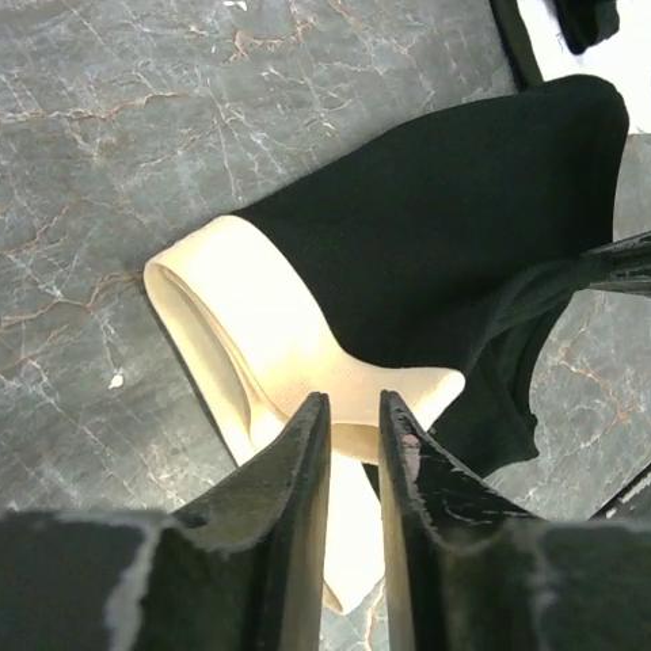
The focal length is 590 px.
[request] If a curtain were drawn across the photo starting from the left edge, would the black cloth at (x=425, y=233) be hidden before the centre is?
A. no B. yes
[reply] A
[request] Where, left or right, would the black cloth at (x=425, y=233) be in a left-right mirrored copy of the picture?
A. right B. left
[reply] B
